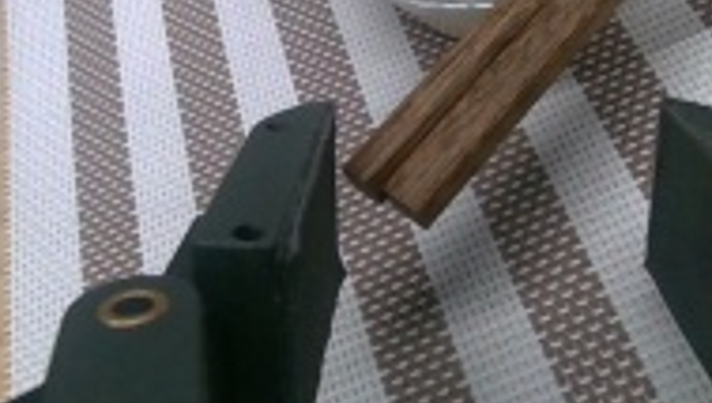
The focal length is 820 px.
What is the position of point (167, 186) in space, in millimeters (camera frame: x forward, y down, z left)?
(150, -3, 33)

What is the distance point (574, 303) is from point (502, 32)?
1.61 inches

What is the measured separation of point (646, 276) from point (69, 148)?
110mm

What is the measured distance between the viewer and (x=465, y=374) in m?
0.12

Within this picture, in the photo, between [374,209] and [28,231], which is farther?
[28,231]

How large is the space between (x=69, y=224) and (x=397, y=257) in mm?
64

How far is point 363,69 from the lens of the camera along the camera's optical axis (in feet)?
0.48

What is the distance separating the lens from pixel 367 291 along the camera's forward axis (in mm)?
126

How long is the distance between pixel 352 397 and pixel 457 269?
0.94 inches

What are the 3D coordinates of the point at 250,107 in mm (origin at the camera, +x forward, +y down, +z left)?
(152, -18, 19)

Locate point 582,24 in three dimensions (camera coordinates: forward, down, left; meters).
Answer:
(0.096, -0.022, -0.028)

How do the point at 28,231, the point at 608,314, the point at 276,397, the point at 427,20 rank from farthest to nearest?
the point at 28,231 → the point at 427,20 → the point at 608,314 → the point at 276,397

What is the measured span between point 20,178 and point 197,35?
0.144ft

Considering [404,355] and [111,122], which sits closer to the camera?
[404,355]

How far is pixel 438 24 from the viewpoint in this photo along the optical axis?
0.438ft

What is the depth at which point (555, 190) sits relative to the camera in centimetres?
12.3

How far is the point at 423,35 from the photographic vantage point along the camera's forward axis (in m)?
0.15

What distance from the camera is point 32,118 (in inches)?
6.69

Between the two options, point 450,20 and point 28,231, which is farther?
point 28,231

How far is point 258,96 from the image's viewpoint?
0.15 metres

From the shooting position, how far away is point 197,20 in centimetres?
16.8

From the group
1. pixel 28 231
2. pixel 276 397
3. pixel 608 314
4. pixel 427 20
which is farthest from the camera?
pixel 28 231
